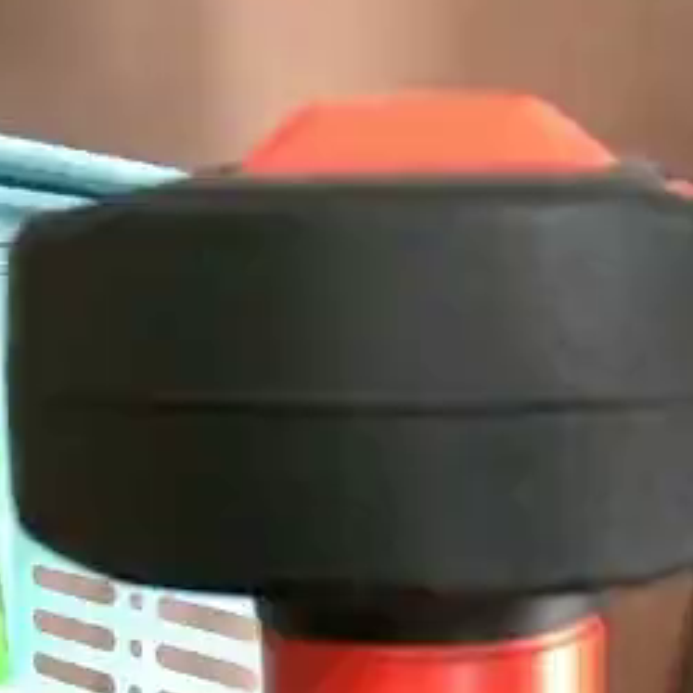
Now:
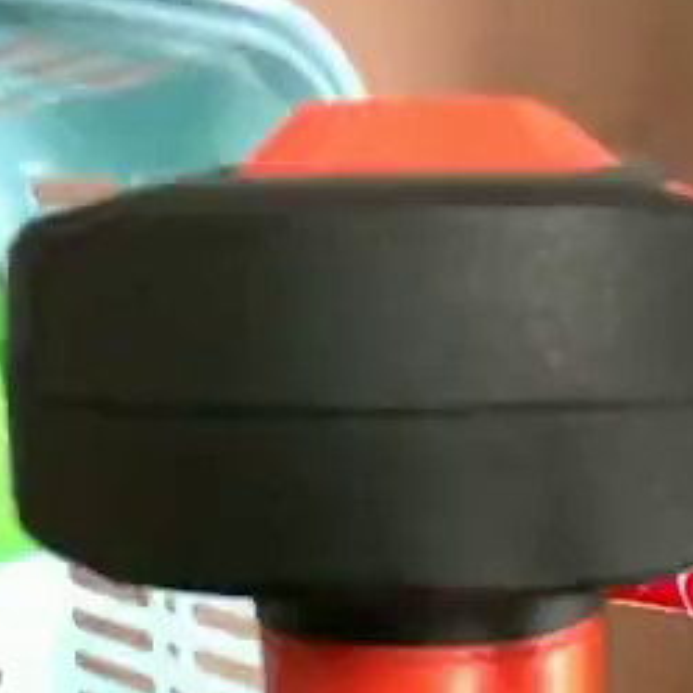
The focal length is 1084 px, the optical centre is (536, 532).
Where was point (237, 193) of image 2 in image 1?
on the gripper
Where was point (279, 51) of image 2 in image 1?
hidden
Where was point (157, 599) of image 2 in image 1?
out of view
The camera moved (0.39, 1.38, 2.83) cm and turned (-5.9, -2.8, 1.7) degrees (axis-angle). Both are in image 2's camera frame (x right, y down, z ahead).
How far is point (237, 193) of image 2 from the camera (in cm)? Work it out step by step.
In image 1: it moves with the camera, so can't triangulate
Estimated depth ~ 7.3 cm
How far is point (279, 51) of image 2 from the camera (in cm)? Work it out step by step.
In image 1: hidden, so can't triangulate
Estimated depth ~ 30.5 cm
